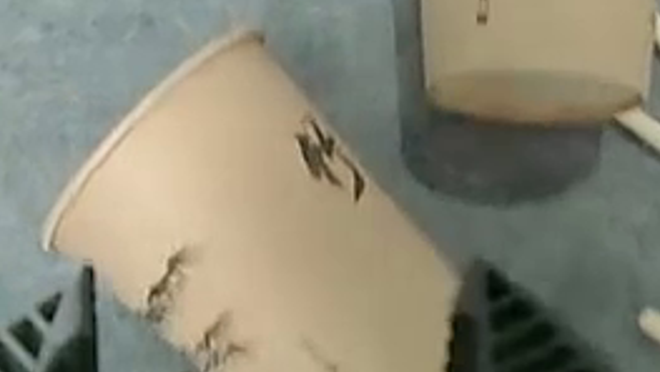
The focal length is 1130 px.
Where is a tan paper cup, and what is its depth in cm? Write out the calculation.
Pixel: (269, 257)
Endpoints: (183, 350), (375, 181)
Size in pixels = sqrt((375 - 183)**2 + (350 - 181)**2) = 256 px
Actual size ~ 5.5 cm
Distance from the camera = focal length * actual size / size in pixels = 1130 * 5.5 / 256 = 24.3 cm
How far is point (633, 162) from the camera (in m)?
0.305
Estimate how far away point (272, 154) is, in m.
0.232
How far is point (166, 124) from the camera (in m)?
0.229
